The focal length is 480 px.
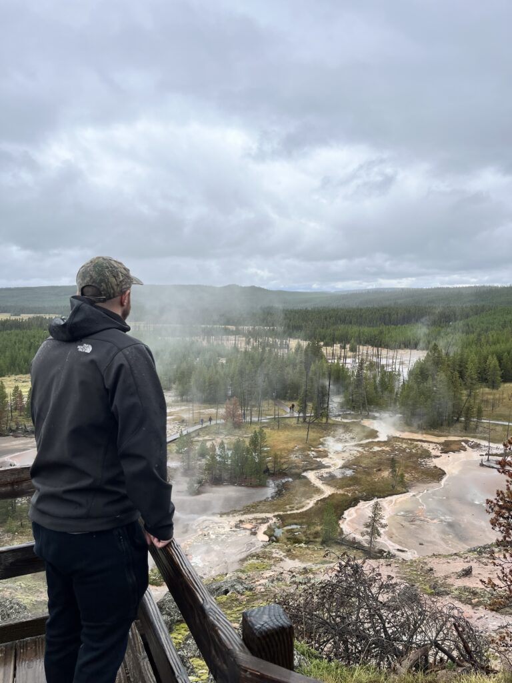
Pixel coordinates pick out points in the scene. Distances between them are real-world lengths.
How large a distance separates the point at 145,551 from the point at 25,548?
1.39 metres

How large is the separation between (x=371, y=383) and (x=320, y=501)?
3929 centimetres

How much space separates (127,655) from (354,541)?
28937mm

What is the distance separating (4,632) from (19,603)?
5.70 m

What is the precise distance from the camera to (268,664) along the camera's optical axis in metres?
1.57

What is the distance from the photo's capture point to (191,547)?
2998 cm

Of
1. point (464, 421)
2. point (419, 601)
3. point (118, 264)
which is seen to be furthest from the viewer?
point (464, 421)

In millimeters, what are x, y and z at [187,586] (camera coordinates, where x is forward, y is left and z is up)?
(2182, 316, -1121)

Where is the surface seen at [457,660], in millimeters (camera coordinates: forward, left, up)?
(6621, -2790, -4428)

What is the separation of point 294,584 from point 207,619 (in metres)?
14.9

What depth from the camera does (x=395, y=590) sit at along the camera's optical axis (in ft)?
25.7

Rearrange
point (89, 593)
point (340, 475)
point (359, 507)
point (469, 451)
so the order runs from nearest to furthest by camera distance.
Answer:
point (89, 593)
point (359, 507)
point (340, 475)
point (469, 451)

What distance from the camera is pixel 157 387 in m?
2.24

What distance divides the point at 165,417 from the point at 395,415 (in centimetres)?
7020

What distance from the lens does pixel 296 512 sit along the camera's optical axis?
36.1 m

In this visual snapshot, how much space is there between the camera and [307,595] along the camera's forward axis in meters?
7.78

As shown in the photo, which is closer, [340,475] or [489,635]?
[489,635]

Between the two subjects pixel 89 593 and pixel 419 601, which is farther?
pixel 419 601

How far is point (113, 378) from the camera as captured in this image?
219 cm

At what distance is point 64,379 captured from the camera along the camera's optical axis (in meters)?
2.29

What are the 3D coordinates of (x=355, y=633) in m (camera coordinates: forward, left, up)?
(6.72, -1.40, -4.12)

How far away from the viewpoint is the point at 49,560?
7.45 feet

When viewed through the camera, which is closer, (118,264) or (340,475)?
(118,264)
